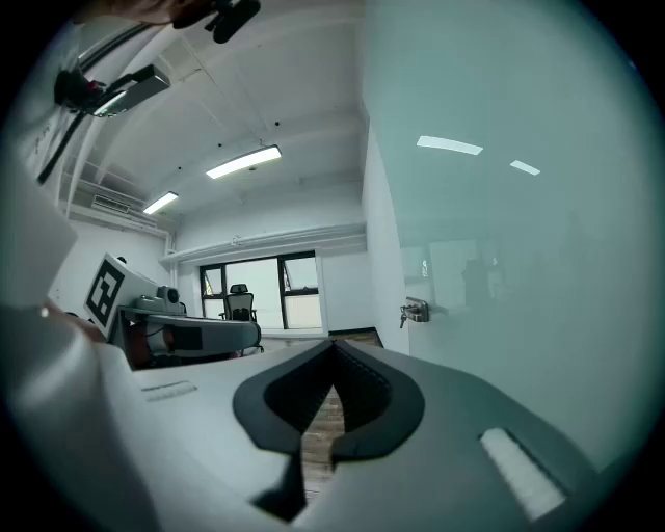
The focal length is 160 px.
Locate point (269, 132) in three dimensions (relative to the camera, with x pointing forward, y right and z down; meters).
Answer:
(1.638, -0.865, -1.762)

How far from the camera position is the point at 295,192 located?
2.396 m

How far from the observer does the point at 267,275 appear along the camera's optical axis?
2700 millimetres

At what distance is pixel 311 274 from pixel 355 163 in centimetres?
200.4

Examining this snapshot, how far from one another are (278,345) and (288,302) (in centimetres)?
82.3

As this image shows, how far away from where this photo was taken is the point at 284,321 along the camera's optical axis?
262.0 centimetres

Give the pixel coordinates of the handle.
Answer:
(415, 310)

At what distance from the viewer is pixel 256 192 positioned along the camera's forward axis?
8.047 ft

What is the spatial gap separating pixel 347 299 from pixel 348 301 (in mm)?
37

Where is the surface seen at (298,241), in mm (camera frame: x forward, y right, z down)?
(2500, -581, -370)

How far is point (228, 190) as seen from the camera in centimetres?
244.9

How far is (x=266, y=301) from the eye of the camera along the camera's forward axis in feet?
8.845

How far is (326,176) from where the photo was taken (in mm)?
2352

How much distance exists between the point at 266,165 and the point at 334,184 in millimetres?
1228

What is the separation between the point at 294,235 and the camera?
2412 millimetres
